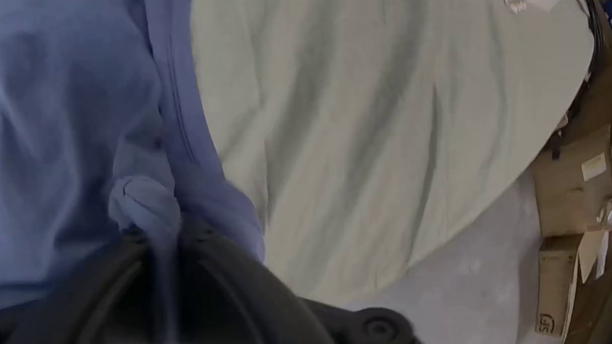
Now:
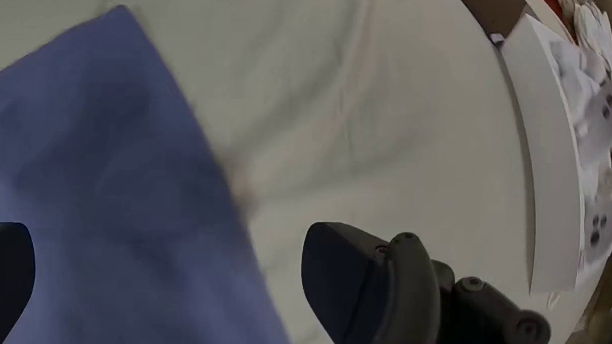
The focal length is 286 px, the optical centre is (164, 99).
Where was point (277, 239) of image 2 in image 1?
out of view
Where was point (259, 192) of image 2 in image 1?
out of view
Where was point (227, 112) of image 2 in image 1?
out of view
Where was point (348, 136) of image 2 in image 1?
out of view
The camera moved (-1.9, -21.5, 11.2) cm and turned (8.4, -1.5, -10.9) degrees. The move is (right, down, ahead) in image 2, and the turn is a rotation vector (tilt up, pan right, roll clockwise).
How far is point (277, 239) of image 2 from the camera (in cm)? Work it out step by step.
Same point in image 1: out of view, so can't triangulate
Depth ≈ 14.0 cm
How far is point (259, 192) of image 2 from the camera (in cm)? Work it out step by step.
Same point in image 1: out of view, so can't triangulate
Depth ≈ 15.5 cm
